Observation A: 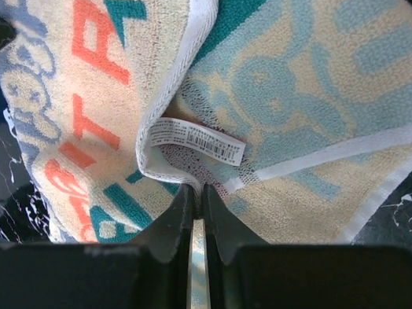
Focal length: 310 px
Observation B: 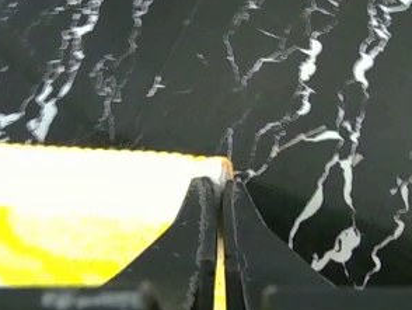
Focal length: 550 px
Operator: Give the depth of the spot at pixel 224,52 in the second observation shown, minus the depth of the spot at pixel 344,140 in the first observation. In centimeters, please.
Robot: 23.0 centimeters
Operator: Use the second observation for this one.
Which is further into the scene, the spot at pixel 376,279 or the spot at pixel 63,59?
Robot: the spot at pixel 63,59
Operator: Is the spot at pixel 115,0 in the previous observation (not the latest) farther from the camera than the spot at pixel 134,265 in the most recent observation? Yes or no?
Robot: yes
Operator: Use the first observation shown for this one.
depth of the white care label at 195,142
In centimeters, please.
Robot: about 16.1 centimeters
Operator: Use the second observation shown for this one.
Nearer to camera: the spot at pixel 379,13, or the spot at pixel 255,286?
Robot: the spot at pixel 255,286
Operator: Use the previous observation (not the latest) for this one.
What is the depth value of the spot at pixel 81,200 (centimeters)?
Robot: about 21.5 centimeters
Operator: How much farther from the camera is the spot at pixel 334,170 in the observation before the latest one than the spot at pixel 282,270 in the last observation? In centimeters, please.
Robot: 5.4 centimeters
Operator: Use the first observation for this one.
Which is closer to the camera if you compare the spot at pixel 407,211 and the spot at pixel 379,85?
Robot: the spot at pixel 379,85
